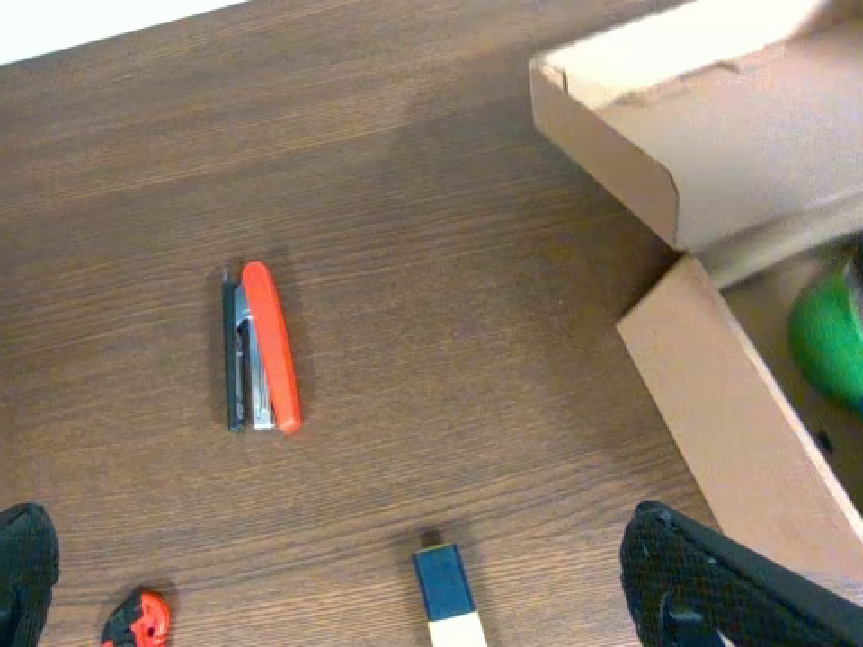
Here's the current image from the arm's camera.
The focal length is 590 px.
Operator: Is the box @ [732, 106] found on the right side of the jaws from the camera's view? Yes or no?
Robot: Yes
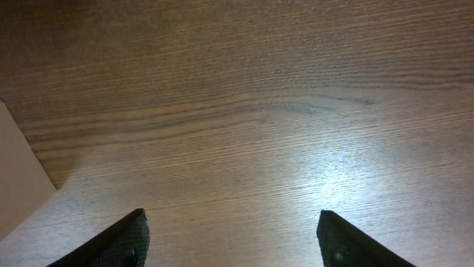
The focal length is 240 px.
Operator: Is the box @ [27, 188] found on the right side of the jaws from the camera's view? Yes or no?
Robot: No
